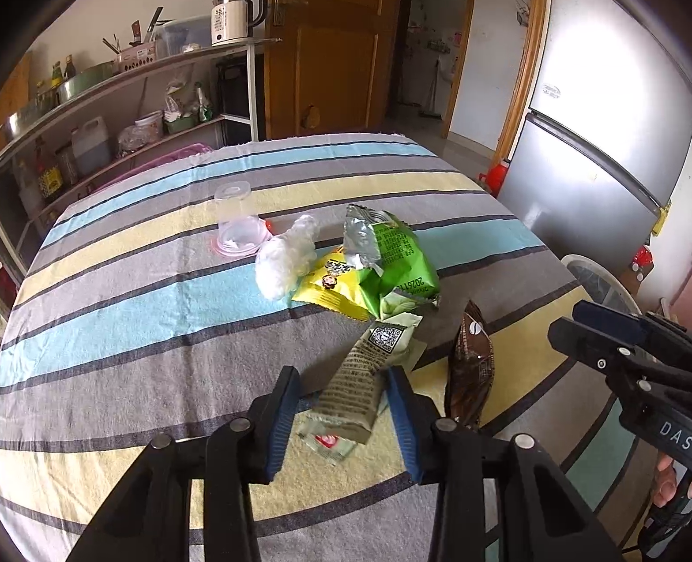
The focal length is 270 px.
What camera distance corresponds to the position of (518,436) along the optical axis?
0.203 ft

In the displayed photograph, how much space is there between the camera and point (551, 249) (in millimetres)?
654

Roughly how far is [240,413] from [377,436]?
0.212 ft

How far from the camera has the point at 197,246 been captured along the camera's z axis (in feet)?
0.605

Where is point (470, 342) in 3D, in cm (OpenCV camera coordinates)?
(6.5, 3.1, 12.8)

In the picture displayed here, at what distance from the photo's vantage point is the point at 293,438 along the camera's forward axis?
0.340ft

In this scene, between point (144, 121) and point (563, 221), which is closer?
point (563, 221)

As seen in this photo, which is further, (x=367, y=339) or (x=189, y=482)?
(x=367, y=339)

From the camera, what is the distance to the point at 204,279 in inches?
6.39

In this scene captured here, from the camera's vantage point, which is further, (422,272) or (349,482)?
(422,272)

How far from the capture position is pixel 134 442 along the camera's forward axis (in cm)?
8.6

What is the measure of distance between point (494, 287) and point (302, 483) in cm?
17.5

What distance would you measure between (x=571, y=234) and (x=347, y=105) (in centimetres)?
120.5

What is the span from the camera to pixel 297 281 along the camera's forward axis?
145 millimetres

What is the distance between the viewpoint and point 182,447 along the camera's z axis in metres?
0.063

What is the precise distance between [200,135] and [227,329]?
4.018 ft

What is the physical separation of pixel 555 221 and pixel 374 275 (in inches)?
31.20

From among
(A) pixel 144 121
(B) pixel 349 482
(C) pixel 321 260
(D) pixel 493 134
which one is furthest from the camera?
(D) pixel 493 134

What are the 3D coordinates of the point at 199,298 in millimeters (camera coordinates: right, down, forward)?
(-91, 10, 151)

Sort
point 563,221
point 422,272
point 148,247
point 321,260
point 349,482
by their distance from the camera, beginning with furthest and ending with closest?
point 563,221
point 148,247
point 321,260
point 422,272
point 349,482

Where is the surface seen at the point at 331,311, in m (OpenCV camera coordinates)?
(-0.008, 0.017, 0.154)

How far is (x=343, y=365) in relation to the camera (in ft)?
0.407

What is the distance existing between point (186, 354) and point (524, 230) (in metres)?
0.317
